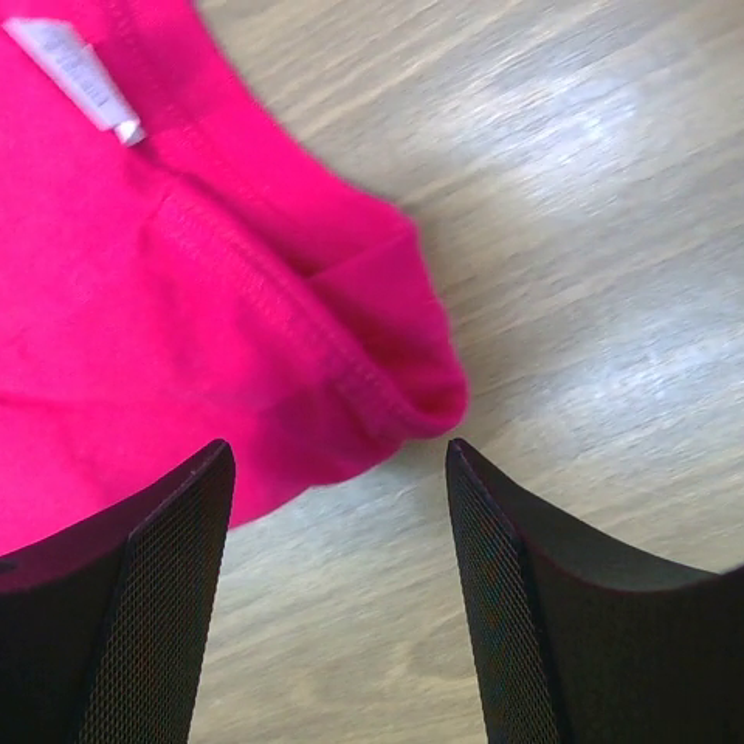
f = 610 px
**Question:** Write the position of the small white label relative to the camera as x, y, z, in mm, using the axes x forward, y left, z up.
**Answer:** 142, 67, 70

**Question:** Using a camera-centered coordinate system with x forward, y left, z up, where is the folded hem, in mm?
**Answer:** 152, 2, 2

